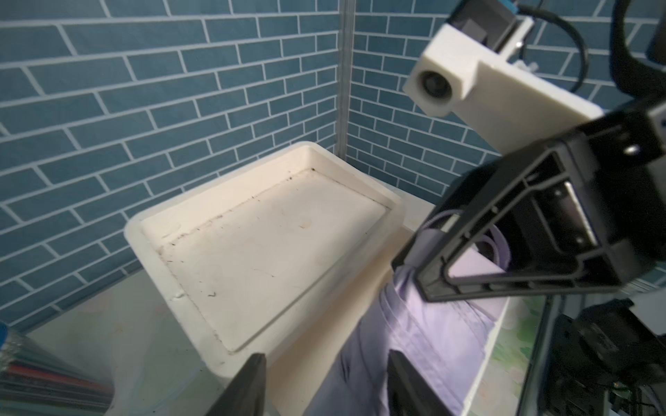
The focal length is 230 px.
<question>Find the depth of the spot at pixel (117,151).</question>
<answer>approximately 43.6 centimeters</answer>
<question>Find the depth of the spot at pixel (145,160).</question>
<answer>approximately 47.3 centimeters</answer>
<question>Find the depth of the spot at pixel (107,63).</question>
<answer>approximately 37.8 centimeters</answer>
<question>Find the depth of the spot at pixel (493,91).</question>
<answer>approximately 11.5 centimeters</answer>
<question>Find the depth of the spot at pixel (345,102).</question>
<answer>approximately 79.4 centimeters</answer>
